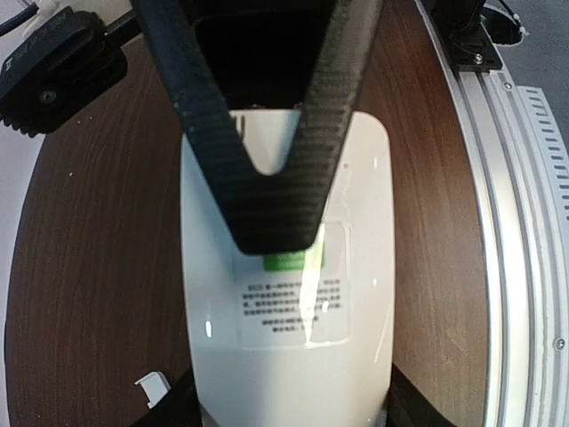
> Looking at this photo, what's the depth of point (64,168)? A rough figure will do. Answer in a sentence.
Point (64,168) has a depth from the camera of 39 centimetres.
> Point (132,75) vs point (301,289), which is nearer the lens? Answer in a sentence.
Weighing point (132,75) against point (301,289) for camera distance, the nearer is point (301,289).
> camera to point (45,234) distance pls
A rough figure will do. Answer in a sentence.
Looking through the camera, point (45,234) is about 36 centimetres away.
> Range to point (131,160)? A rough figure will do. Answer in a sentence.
Measured from the camera, point (131,160) is 35 centimetres away.
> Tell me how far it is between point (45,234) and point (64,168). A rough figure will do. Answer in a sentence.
Measured point to point, point (45,234) and point (64,168) are 11 centimetres apart.
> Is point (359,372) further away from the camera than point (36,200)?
No
